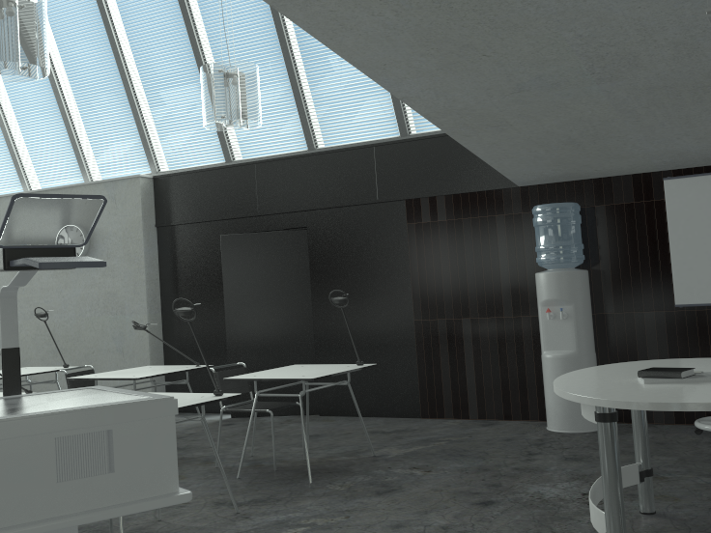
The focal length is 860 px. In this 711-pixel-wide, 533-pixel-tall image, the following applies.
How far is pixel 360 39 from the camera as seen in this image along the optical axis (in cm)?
442

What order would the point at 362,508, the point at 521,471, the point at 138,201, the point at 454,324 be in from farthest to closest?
the point at 138,201 > the point at 454,324 > the point at 521,471 > the point at 362,508

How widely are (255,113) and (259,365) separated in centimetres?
376

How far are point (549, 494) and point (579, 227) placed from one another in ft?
8.54

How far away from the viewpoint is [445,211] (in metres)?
7.59

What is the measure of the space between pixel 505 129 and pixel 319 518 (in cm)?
286

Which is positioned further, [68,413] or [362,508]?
[362,508]

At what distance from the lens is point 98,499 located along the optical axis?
86.4 inches

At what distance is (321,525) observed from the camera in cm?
442

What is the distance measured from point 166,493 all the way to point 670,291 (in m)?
5.31

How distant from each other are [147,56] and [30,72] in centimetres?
505

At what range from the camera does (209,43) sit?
833 centimetres

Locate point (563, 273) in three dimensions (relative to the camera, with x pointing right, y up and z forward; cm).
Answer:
(161, -6, 662)

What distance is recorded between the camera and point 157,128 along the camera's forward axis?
901 centimetres

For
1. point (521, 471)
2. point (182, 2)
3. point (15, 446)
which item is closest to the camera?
point (15, 446)

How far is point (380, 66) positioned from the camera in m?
4.76

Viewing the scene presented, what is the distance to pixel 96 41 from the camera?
8.96 metres

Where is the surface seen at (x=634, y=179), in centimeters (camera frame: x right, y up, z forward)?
(222, 70, 683)

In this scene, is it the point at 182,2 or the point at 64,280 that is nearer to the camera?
the point at 182,2

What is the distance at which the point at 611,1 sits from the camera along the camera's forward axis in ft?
13.0

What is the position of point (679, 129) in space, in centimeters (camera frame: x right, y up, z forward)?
(218, 92, 575)

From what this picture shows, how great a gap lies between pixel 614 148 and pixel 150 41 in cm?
490

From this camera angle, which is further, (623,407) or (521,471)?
(521,471)
